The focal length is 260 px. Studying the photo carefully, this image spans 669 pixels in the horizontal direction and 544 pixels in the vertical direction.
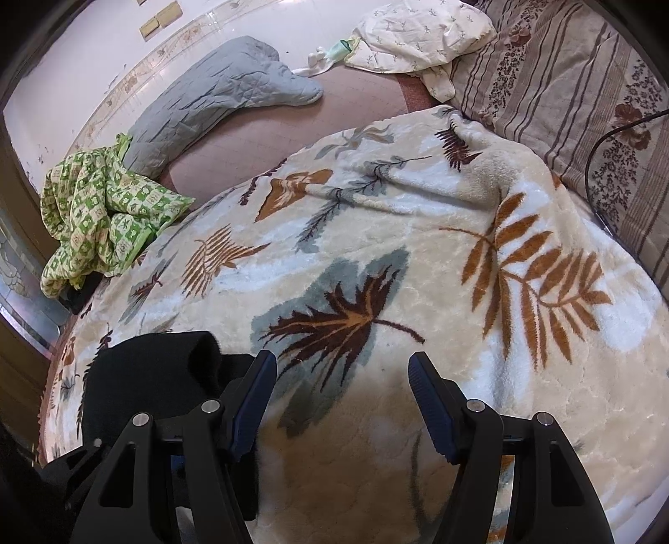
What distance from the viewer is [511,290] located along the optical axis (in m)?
0.133

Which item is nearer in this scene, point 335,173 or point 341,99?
point 335,173

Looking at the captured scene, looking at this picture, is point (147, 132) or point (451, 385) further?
point (147, 132)

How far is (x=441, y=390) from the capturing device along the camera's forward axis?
88 millimetres

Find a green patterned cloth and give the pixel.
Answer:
(104, 218)

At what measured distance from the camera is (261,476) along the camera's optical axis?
0.418ft

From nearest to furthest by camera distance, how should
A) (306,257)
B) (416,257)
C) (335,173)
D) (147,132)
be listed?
(416,257), (306,257), (335,173), (147,132)

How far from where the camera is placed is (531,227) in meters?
0.148

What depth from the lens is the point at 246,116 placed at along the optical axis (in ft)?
1.573

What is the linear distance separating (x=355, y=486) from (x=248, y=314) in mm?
177

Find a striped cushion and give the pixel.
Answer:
(564, 104)

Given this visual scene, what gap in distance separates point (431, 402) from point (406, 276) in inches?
4.81

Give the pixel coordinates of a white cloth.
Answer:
[418,37]

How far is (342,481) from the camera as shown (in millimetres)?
116

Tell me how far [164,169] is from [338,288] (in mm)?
666

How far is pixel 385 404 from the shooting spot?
0.140 metres

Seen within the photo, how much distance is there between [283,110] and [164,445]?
62.6cm

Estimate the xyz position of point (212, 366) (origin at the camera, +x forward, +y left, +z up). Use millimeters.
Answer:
(158, 90, -55)

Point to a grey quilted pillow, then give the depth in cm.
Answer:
[218,100], 40.6 cm

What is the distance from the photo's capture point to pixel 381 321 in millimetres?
181

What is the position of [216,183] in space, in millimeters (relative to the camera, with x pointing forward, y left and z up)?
(563, 317, 268)
